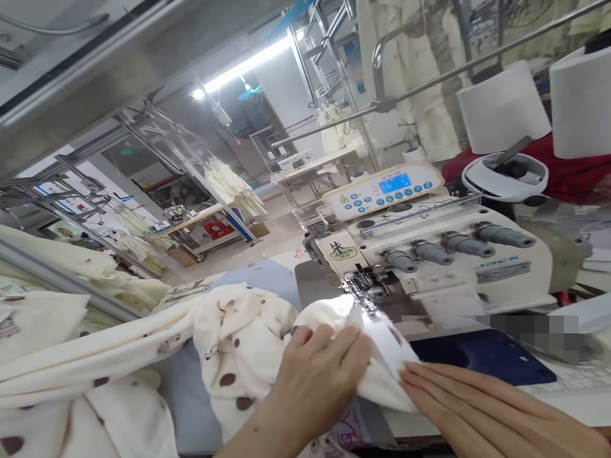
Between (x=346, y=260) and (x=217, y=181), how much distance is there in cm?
273.0

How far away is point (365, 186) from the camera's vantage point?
0.315 metres

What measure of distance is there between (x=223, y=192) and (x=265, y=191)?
4.510ft

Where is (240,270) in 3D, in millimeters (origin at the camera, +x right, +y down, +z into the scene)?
(-242, 205, 710)

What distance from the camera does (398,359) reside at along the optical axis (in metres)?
0.226

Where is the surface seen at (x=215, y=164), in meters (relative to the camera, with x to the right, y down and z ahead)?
(-1.171, -1.122, 2.431)

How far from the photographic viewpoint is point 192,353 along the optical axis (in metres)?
0.430

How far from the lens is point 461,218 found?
0.874 feet

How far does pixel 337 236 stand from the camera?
266mm

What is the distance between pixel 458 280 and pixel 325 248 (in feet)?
0.549

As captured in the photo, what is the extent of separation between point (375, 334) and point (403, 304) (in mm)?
77

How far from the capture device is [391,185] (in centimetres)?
31.6

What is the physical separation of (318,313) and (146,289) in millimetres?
841

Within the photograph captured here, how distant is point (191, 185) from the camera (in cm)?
667.6

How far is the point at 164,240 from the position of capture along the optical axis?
289.9cm

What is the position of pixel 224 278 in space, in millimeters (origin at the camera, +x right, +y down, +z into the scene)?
(-298, 245, 699)

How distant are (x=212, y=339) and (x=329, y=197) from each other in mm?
412

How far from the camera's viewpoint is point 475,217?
264 mm
